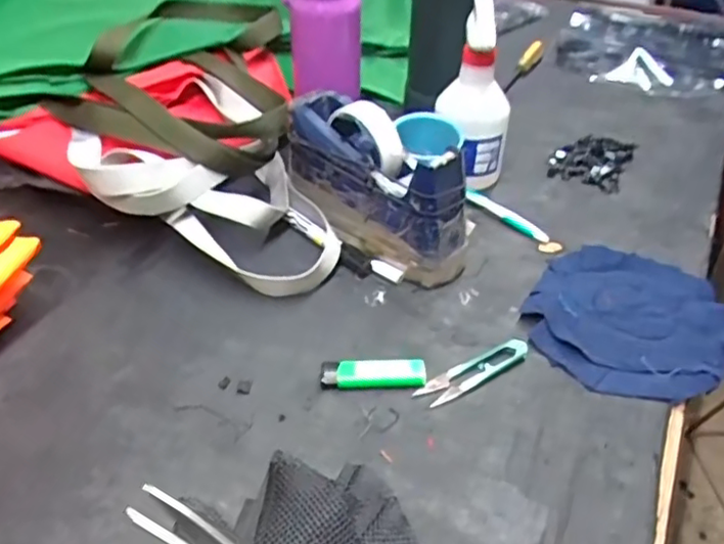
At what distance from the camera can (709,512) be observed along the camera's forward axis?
1295 mm

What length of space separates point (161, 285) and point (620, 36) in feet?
2.81

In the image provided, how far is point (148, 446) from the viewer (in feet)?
1.50

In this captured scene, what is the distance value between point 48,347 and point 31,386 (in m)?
0.04

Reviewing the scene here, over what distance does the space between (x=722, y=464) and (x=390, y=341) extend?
1.16 metres

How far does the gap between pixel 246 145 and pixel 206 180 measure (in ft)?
0.17

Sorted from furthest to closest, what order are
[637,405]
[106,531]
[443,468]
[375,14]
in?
1. [375,14]
2. [637,405]
3. [443,468]
4. [106,531]

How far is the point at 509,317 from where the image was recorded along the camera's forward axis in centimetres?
55.7

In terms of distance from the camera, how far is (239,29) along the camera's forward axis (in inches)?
31.16

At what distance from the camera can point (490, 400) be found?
1.610 feet

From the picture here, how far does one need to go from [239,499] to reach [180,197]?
0.30 m

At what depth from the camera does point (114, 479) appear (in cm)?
43.5

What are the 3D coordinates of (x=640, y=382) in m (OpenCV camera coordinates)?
(0.218, 0.087, 0.501)

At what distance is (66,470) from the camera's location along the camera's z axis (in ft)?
1.44

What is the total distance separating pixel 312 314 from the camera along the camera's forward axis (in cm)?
54.9

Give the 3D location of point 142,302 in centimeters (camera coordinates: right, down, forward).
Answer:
(-19.6, 2.7, 57.4)

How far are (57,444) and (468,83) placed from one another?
50.4 cm

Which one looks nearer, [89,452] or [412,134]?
[89,452]

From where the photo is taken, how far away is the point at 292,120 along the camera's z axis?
0.62 m

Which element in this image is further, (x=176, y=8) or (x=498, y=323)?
(x=176, y=8)

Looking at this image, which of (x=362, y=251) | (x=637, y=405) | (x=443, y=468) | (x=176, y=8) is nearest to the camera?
(x=443, y=468)

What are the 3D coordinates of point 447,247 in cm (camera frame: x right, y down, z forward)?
(7.6, -2.1, 57.3)
